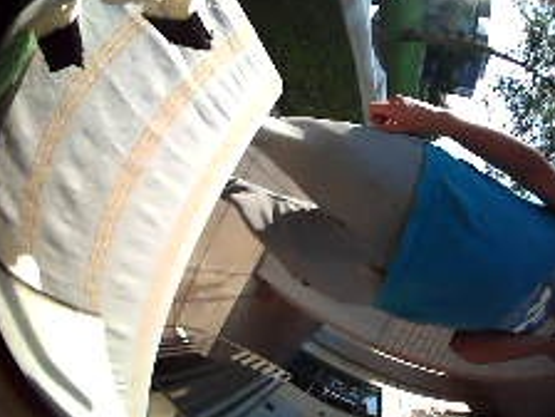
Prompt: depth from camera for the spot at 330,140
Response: About 32.8cm

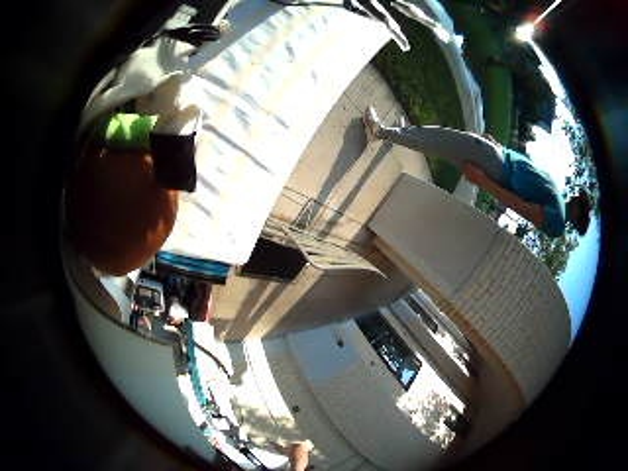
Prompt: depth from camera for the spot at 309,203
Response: About 117.9cm

